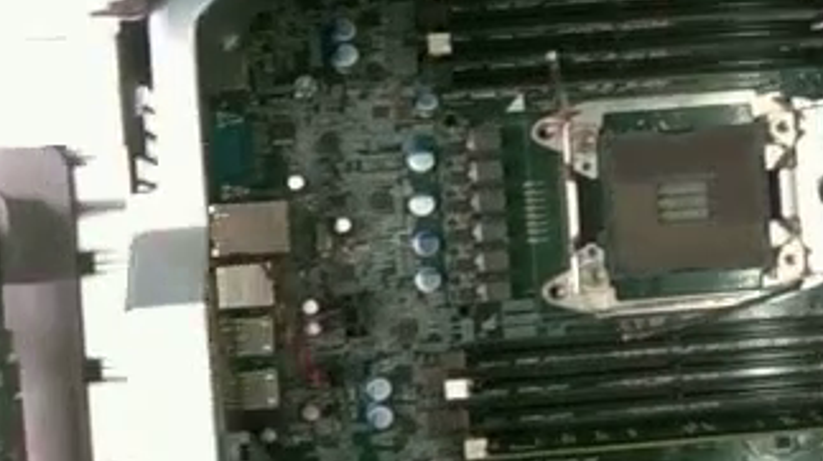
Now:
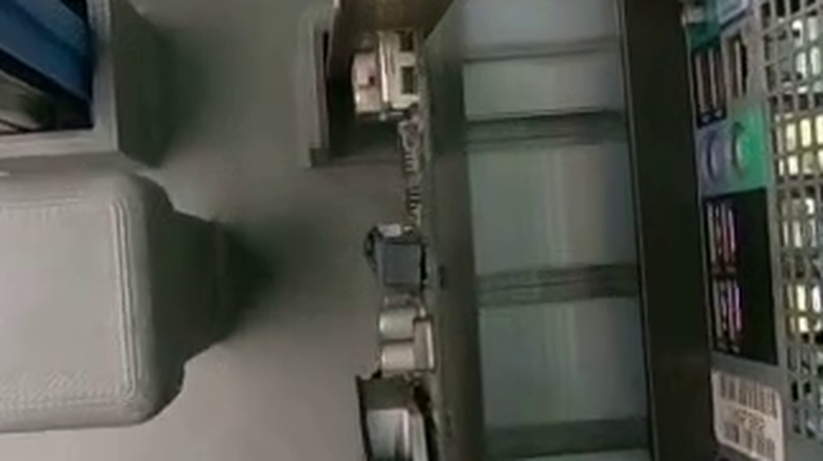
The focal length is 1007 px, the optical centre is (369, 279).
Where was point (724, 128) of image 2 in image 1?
hidden
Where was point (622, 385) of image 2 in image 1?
hidden
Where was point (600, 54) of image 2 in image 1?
hidden
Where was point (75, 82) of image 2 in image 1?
out of view
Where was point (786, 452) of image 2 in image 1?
out of view
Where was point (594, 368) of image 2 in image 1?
hidden
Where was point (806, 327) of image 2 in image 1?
hidden
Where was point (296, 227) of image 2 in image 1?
out of view
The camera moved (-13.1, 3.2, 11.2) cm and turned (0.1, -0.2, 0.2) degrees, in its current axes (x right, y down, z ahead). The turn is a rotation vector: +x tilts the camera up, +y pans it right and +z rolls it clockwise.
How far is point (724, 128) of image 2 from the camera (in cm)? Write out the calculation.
Match in image 1: hidden, so can't triangulate
Depth: about 22.3 cm
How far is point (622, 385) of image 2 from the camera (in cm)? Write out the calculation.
Match in image 1: hidden, so can't triangulate
Depth: about 25.7 cm
